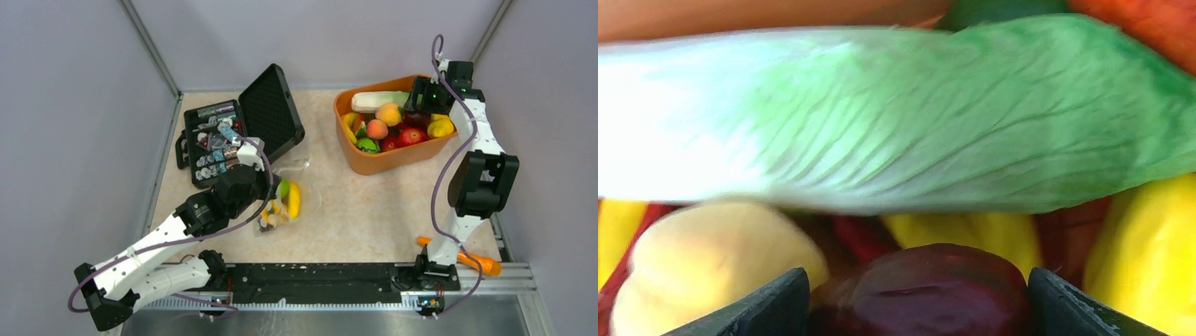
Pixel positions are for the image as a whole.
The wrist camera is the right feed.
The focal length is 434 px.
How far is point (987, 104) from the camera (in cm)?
14.9
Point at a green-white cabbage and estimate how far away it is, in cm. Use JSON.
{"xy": [907, 113], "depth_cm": 15.4}
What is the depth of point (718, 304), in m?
0.14
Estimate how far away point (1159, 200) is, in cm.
15.4
